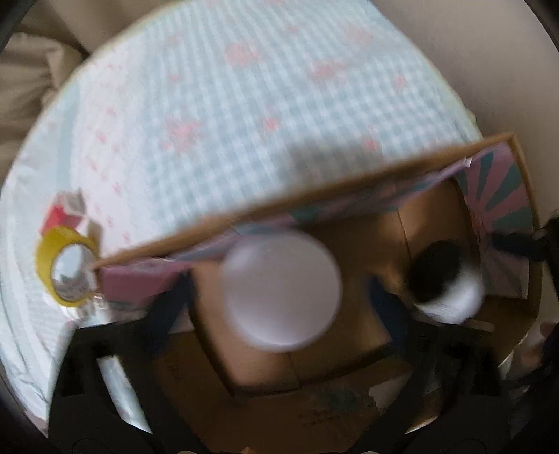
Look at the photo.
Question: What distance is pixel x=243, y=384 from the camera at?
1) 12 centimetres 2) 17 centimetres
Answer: 2)

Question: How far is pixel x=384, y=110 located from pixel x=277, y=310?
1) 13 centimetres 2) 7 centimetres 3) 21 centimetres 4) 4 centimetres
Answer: 3)

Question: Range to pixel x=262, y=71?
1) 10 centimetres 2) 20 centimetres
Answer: 2)

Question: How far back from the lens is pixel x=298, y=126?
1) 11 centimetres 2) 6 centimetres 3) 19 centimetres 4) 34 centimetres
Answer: 3)

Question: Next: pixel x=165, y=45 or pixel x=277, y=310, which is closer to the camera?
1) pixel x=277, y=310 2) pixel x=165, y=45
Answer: 1)

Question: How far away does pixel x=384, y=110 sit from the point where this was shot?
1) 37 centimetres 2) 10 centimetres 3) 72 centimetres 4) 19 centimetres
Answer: 4)

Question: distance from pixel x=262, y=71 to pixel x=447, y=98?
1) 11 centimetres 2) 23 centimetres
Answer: 2)

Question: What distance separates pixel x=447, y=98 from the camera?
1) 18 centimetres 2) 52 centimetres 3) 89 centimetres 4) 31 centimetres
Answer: 1)

